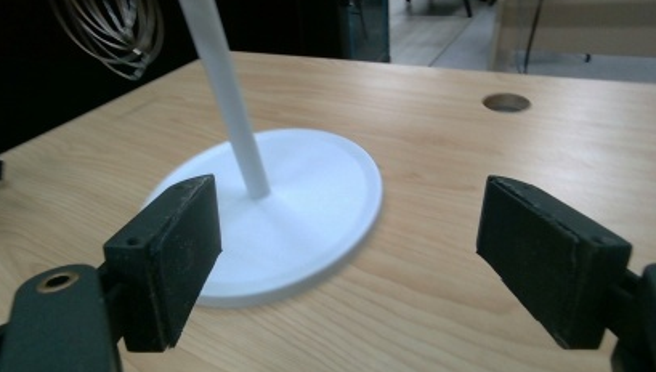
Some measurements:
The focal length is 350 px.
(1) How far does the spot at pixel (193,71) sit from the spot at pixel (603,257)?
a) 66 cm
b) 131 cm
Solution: a
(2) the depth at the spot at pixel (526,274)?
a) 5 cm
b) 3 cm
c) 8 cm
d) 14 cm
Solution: c
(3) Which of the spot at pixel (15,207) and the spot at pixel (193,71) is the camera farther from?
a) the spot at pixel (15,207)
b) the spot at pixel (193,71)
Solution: b
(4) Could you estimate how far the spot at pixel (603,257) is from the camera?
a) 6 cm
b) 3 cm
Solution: a
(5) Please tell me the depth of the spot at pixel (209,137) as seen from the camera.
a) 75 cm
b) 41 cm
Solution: b
